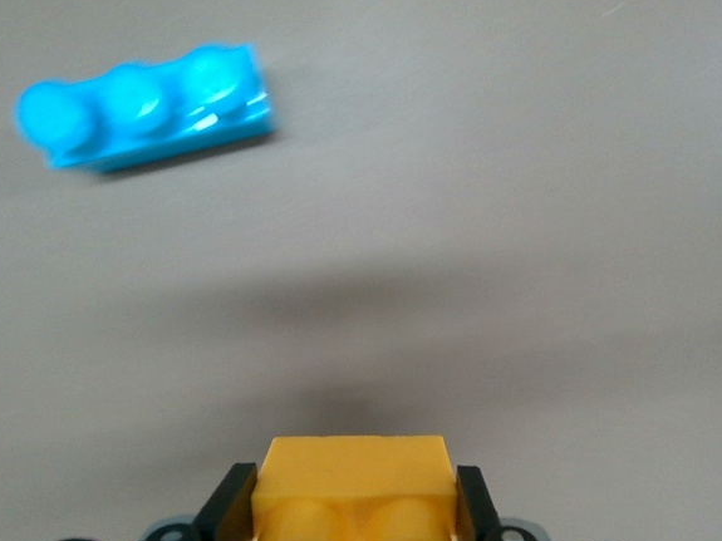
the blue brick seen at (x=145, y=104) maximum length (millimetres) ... 94
